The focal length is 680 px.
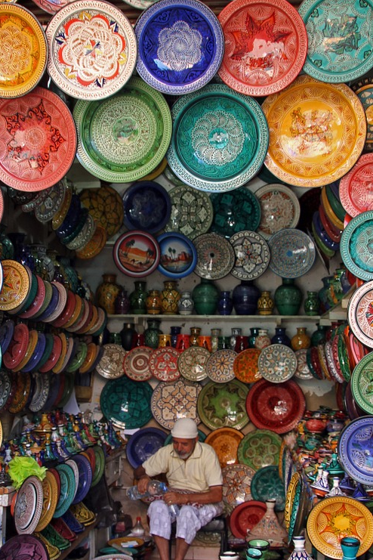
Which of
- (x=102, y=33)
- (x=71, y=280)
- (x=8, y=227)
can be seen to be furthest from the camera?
(x=71, y=280)

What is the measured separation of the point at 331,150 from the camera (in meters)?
2.94

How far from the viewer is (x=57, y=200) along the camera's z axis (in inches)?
152

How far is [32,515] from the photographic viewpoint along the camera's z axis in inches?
122

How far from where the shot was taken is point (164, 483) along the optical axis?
4.78 m

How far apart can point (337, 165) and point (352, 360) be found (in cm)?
88

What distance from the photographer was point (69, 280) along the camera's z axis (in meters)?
4.51

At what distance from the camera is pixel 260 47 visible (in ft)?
9.50

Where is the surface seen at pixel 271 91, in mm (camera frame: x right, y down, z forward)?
(344, -760, 2875)

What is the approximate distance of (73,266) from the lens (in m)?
5.31

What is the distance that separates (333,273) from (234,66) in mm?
2487

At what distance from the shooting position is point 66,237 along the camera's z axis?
14.9 feet

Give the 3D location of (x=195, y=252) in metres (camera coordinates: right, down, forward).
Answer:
(0.06, -0.20, 5.09)

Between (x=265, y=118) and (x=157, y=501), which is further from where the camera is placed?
(x=157, y=501)

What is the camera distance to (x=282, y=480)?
4933 millimetres

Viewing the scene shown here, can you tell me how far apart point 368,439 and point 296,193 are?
2.45 meters

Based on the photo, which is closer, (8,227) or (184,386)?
(8,227)

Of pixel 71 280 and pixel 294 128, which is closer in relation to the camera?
pixel 294 128

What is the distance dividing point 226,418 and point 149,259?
1359 millimetres

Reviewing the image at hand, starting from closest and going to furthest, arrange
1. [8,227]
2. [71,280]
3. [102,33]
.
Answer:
[102,33] → [8,227] → [71,280]

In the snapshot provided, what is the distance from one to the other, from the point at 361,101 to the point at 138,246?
253 cm

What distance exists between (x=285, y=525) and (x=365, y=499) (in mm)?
1560

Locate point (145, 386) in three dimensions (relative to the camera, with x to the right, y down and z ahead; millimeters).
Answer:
(-325, 844, 5287)
